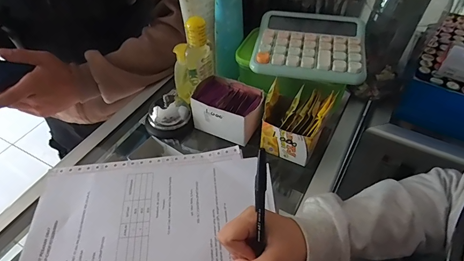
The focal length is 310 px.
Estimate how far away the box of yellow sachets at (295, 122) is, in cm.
43.4
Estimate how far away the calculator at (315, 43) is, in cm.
43.1
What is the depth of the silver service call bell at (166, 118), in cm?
48.6
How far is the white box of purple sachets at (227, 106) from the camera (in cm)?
47.4
